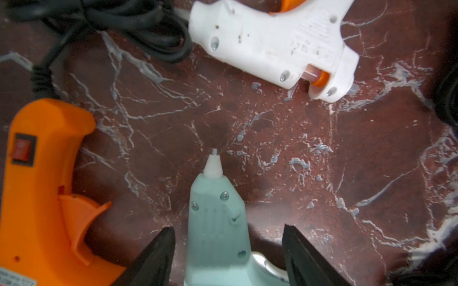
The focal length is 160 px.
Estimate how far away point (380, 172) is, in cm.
12.7
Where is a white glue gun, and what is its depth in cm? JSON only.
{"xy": [287, 46], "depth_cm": 9.1}
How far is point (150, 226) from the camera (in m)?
0.112
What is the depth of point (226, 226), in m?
0.090
